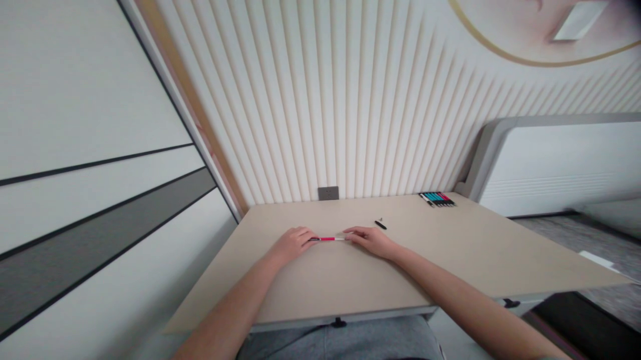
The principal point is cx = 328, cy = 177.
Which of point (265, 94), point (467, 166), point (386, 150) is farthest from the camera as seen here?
point (467, 166)

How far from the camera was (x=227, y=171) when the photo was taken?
0.602 meters

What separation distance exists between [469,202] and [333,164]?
633mm

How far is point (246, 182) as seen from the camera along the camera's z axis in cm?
63.3

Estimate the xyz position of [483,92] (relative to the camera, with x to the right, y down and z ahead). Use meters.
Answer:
(0.512, -0.374, 0.524)

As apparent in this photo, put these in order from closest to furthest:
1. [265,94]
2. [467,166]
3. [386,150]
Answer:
[265,94], [386,150], [467,166]

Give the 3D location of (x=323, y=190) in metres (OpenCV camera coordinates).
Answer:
(-0.020, 0.073, 0.678)

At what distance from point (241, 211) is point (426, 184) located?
855mm

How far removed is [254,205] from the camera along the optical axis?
2.294ft

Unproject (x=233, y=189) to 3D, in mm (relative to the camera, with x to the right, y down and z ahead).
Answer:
(-388, 68, 650)

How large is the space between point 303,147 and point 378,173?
0.340m

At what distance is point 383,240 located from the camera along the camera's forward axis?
0.380 metres

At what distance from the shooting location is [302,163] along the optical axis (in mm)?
604

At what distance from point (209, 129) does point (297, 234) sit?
50.9 centimetres

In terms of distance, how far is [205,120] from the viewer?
0.488 metres

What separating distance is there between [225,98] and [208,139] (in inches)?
7.24

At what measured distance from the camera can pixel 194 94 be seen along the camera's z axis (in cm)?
44.3

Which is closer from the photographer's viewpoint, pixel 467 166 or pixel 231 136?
pixel 231 136

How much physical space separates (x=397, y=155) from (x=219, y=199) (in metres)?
0.728

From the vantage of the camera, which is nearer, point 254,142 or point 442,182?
point 254,142

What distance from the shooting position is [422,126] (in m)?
0.574

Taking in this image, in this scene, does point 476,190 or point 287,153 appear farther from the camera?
point 476,190

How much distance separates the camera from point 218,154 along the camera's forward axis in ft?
1.835
